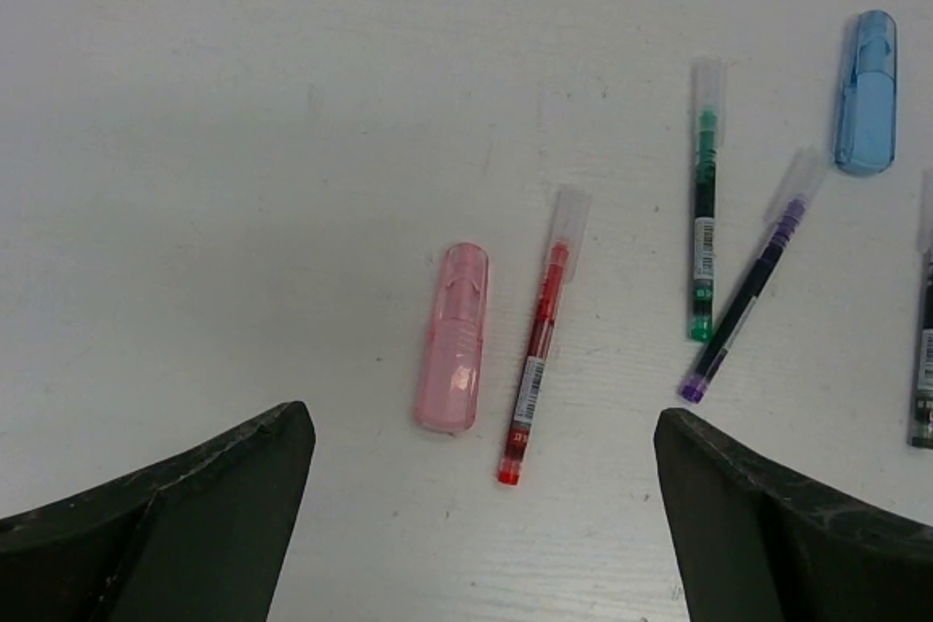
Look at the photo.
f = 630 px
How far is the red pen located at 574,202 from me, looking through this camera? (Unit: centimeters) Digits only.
30
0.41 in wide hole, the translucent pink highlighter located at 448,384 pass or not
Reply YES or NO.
NO
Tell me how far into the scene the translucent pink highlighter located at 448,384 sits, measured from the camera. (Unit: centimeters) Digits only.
28
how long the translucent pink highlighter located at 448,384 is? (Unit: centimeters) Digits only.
8
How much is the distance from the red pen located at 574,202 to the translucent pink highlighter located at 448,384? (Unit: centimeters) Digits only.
11
